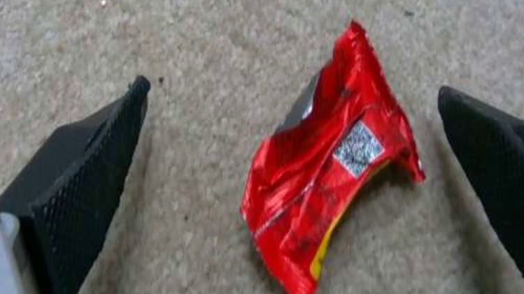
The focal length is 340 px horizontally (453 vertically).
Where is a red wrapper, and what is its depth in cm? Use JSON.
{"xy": [324, 167], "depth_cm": 11.1}
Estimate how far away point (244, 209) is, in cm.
10.4
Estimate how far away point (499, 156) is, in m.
0.091
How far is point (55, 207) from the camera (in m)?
0.071
